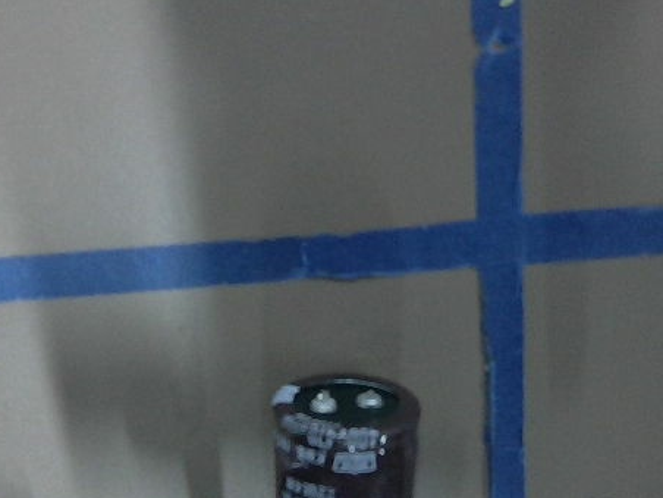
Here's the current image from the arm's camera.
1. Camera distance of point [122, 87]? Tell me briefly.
The distance from the camera to point [122, 87] is 14.0 cm.
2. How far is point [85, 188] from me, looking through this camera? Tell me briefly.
Looking through the camera, point [85, 188] is about 14.4 cm away.
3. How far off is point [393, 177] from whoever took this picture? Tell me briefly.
From the lens, point [393, 177] is about 14.4 cm away.
